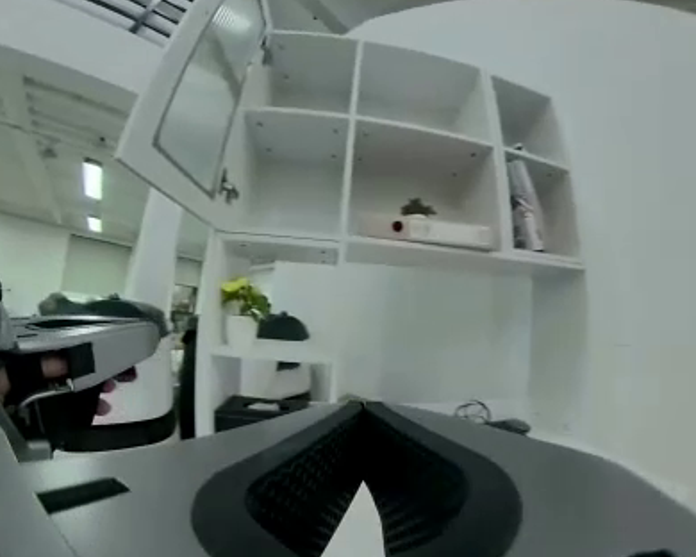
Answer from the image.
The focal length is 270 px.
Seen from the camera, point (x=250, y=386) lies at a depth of 117.2 cm.
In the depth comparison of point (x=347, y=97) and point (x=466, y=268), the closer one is point (x=466, y=268).
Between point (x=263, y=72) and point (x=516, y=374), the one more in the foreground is point (x=263, y=72).
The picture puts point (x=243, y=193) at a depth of 68.9 cm.
